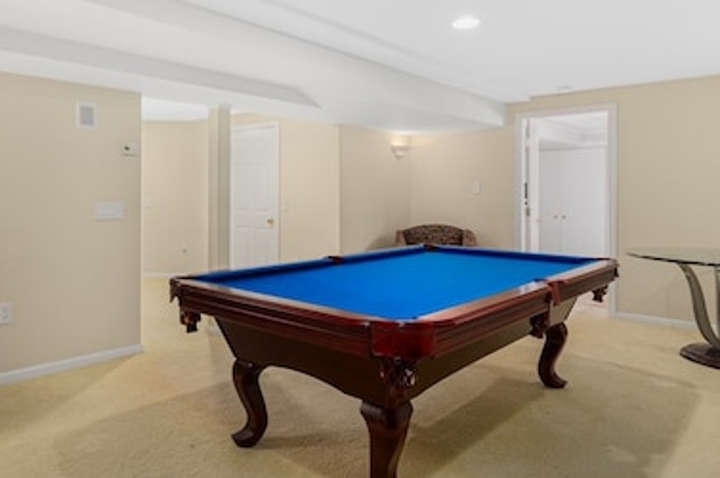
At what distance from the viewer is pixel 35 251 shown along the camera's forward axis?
3124 millimetres

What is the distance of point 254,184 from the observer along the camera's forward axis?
6474 millimetres

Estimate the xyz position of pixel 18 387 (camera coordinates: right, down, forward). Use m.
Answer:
(-2.13, 0.93, 2.99)

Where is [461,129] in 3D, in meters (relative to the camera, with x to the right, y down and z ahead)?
(1.11, -1.29, 6.27)

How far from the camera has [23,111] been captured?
9.77ft

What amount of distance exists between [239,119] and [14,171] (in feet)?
12.3

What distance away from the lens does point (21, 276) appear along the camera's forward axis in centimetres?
307

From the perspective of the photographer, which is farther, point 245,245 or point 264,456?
point 245,245

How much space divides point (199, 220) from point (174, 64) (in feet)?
12.7

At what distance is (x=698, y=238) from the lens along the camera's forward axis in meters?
5.21

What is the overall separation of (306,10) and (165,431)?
2.36 metres

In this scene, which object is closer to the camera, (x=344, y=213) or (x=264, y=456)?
(x=264, y=456)

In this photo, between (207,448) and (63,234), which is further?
(63,234)

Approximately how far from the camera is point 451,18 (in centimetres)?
315

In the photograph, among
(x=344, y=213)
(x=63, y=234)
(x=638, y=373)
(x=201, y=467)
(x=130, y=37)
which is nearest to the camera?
(x=201, y=467)

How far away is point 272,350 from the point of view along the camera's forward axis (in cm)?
231

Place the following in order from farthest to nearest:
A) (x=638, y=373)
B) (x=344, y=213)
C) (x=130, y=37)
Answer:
(x=344, y=213) > (x=638, y=373) > (x=130, y=37)

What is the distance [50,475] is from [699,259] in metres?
4.13

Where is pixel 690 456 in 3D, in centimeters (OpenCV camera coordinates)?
(145, 97, 278)

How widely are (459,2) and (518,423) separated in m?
2.26

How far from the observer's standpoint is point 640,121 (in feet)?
17.5

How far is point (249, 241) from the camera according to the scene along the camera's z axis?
6543mm

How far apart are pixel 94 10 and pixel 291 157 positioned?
156 inches
